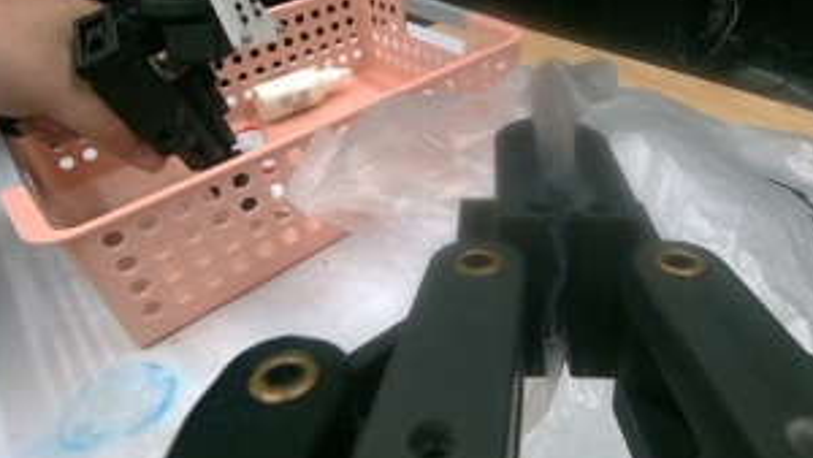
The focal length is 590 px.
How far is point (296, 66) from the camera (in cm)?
50.6
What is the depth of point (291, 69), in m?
0.503
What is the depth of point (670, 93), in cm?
51.4
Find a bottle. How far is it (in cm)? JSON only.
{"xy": [294, 90], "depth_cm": 47.7}
